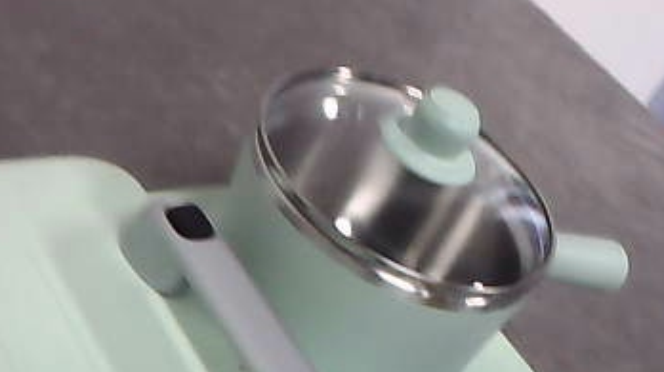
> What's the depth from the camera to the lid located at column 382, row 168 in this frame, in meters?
It's roughly 0.392 m from the lens.
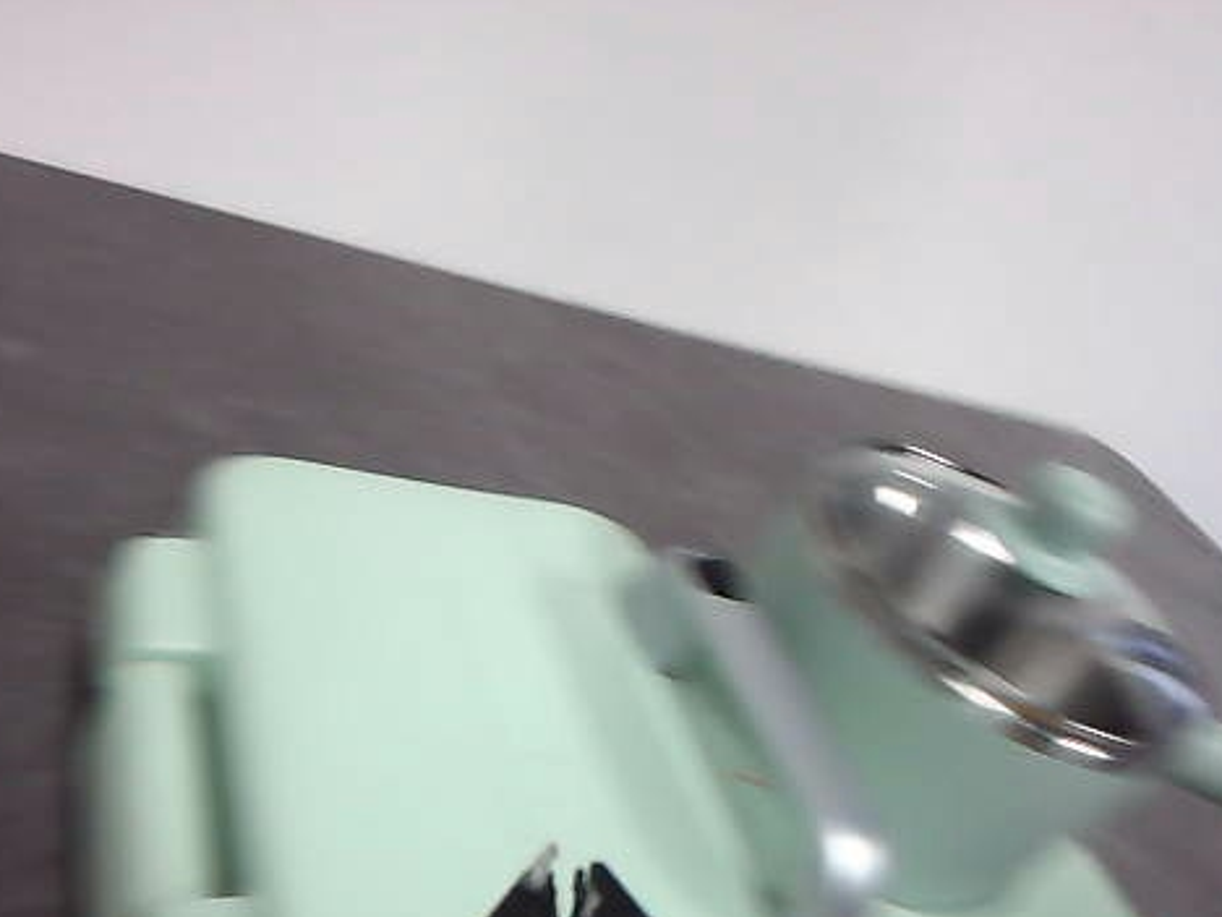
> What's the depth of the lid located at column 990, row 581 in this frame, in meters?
It's roughly 0.388 m from the lens.
